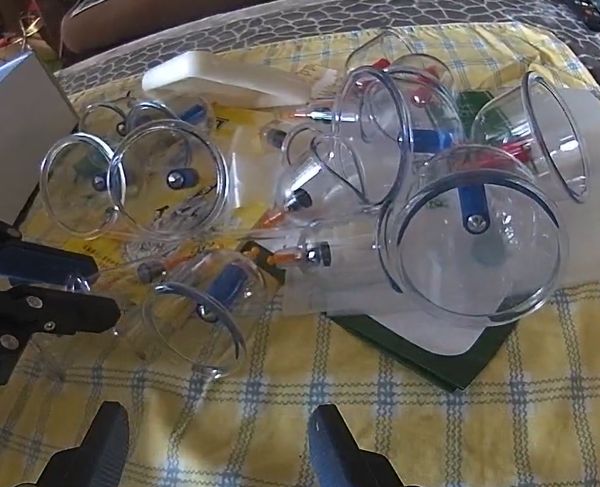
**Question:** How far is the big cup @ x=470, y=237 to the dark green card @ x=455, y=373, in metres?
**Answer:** It's about 0.060 m.

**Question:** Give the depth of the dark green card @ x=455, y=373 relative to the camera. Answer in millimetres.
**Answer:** I'd say 171 mm.

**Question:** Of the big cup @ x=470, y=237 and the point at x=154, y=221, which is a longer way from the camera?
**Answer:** Looks like the point at x=154, y=221.

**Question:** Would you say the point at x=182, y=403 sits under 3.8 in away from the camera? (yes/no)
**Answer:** No.

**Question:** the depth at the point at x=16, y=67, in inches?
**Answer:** It's about 13.0 in away.

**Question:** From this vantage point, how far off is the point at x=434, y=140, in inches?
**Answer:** It's about 9.0 in away.

